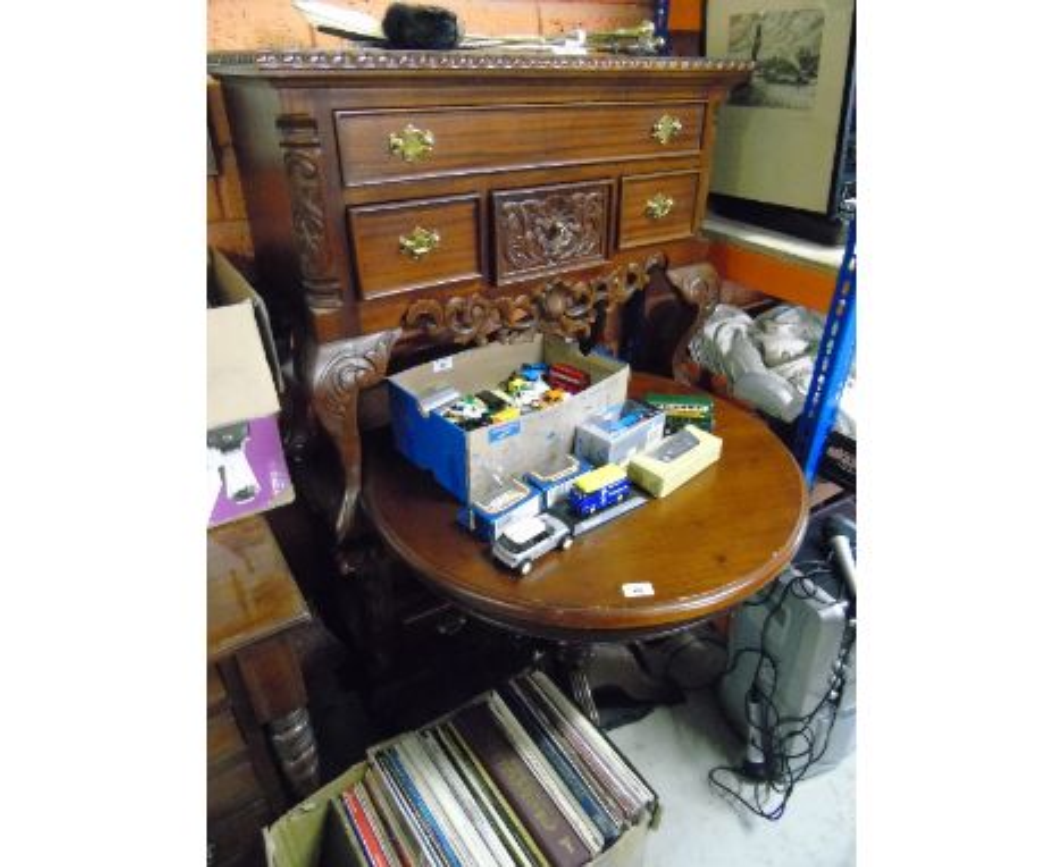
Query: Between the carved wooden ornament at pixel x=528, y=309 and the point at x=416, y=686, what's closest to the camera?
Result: The carved wooden ornament at pixel x=528, y=309 sits closer.
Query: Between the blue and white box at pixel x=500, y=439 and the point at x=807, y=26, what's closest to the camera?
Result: The blue and white box at pixel x=500, y=439 sits closer.
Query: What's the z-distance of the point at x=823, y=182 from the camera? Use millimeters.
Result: 1487 millimeters or so.
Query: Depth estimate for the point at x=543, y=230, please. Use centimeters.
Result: Depth: 131.3 centimeters.
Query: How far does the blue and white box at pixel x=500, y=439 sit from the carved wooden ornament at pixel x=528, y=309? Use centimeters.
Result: Best guess: 26.4 centimeters.
